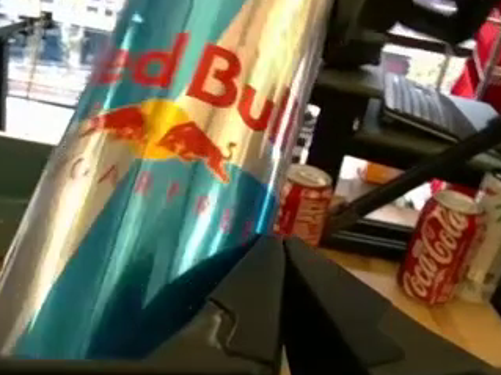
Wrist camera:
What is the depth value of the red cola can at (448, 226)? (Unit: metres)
0.542

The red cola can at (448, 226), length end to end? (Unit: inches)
5.0

